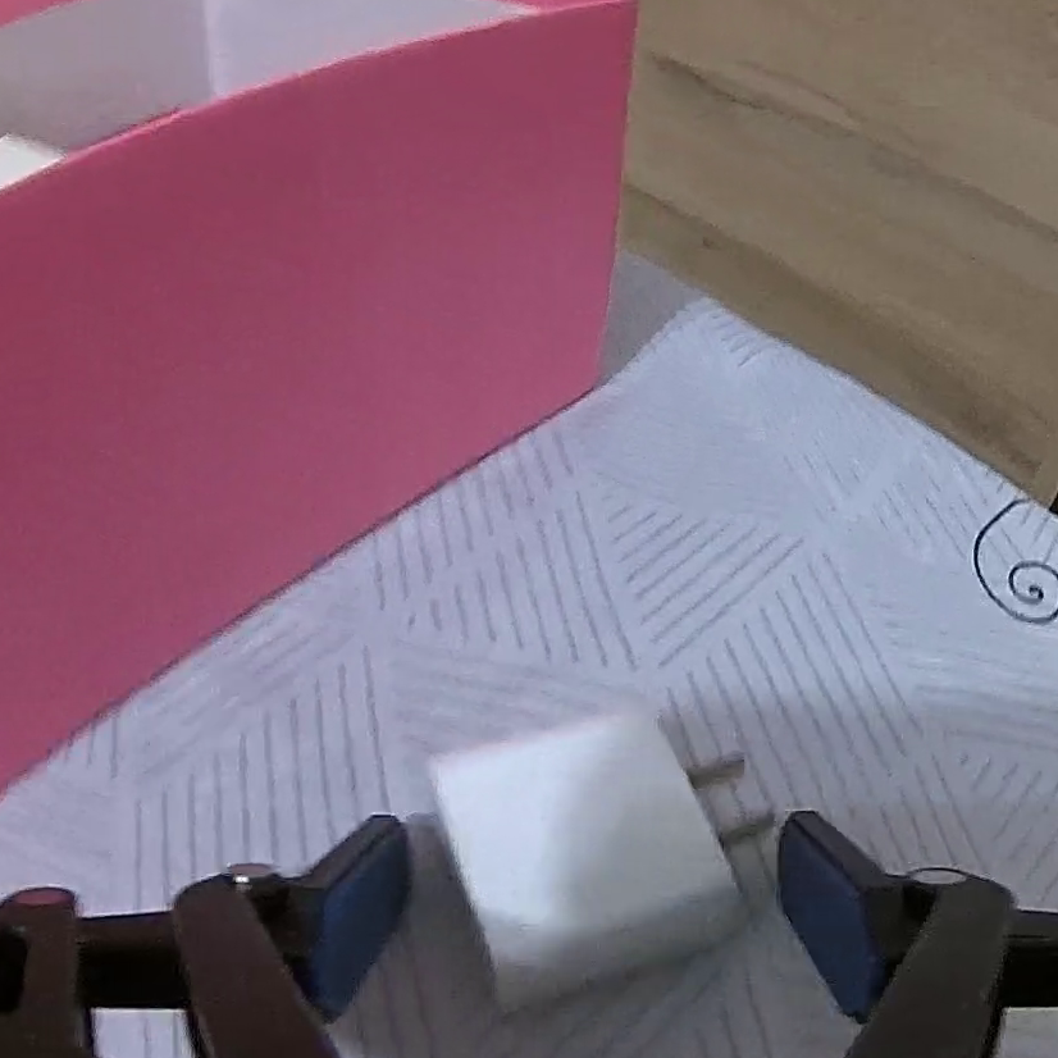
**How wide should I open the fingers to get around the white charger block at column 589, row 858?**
Looks like 0.040 m.

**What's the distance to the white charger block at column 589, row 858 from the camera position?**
About 0.148 m from the camera.

